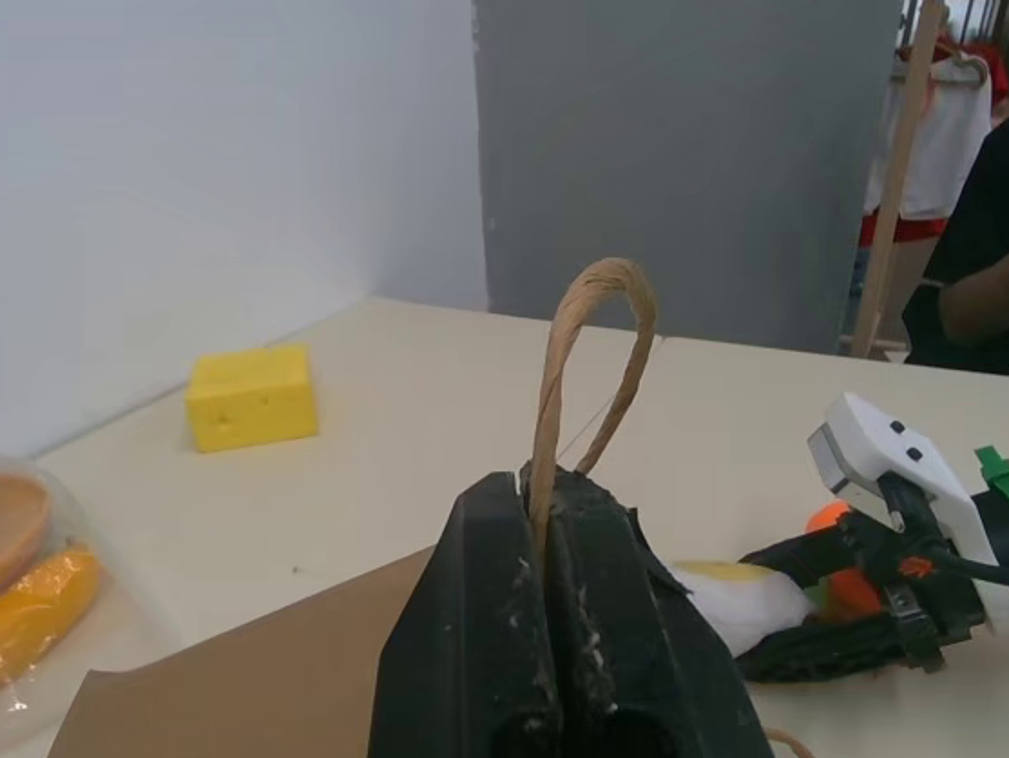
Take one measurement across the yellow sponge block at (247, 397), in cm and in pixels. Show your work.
Real size ≈ 10.6 cm
Opposite edges: (186, 406), (312, 388)
Apparent size = sqrt((312 - 186)^2 + (406 - 388)^2) = 127 px
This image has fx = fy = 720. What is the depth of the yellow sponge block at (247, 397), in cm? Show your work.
Depth = focal length * real size / apparent size = 720 * 10.6 / 127 = 60.1 cm
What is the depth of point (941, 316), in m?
0.956
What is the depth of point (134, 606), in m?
0.422
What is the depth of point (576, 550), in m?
0.071
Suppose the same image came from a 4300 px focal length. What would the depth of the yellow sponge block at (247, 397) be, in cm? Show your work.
Depth = focal length * real size / apparent size = 4300 * 10.6 / 127 = 358.9 cm
